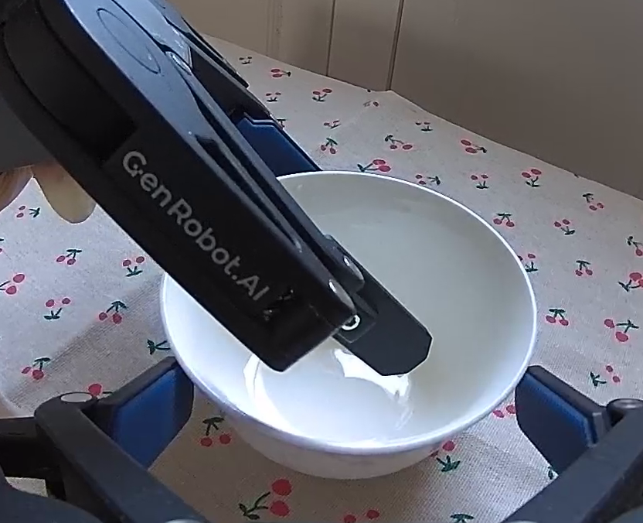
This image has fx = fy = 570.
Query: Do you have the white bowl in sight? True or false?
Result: True.
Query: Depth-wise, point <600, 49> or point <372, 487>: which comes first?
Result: point <372, 487>
